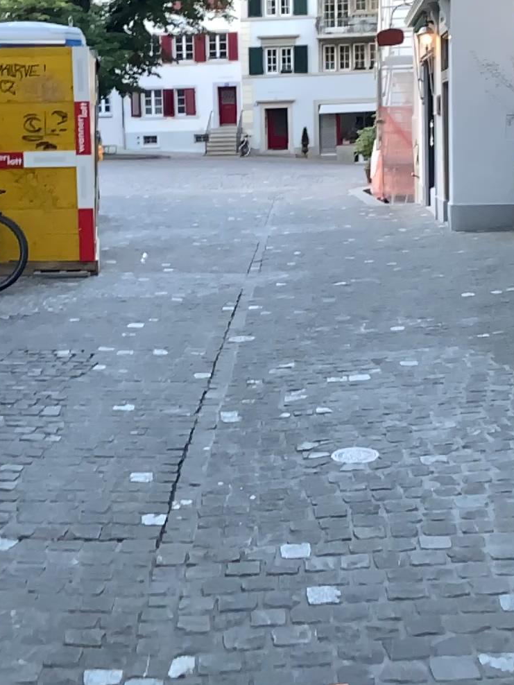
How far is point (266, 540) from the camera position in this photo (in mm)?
3567

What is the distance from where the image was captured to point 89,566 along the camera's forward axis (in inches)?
134

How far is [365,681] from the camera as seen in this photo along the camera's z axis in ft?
8.74

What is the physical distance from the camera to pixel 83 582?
3.29m

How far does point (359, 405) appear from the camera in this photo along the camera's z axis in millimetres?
5066

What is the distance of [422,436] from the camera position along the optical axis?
178 inches
